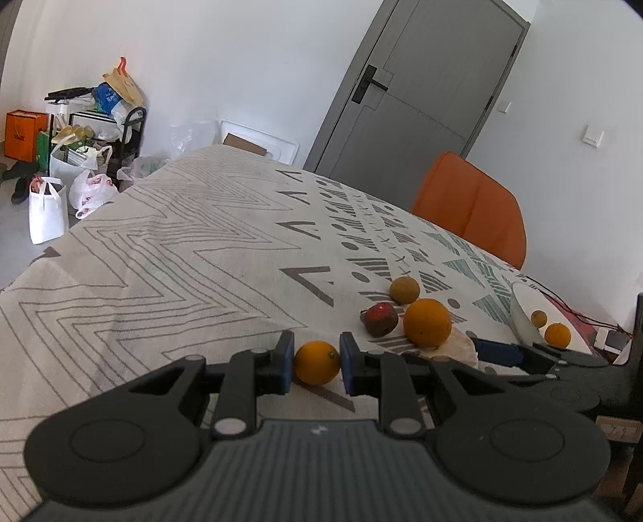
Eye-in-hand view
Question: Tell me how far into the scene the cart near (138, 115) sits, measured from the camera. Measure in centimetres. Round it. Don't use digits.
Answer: One hundred twenty-five centimetres.

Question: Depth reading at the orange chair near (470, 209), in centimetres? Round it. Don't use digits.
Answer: Eighty-two centimetres.

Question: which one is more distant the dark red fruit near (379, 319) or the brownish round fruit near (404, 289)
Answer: The brownish round fruit.

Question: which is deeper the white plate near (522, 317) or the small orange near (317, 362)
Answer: The white plate.

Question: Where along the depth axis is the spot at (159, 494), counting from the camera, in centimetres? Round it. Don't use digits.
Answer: Four centimetres.

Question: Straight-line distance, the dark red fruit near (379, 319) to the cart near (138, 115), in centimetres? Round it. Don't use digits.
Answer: One hundred seventy-one centimetres.

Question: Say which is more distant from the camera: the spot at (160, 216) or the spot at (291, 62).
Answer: The spot at (291, 62).

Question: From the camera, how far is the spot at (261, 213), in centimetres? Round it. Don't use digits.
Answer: Twenty-nine centimetres.

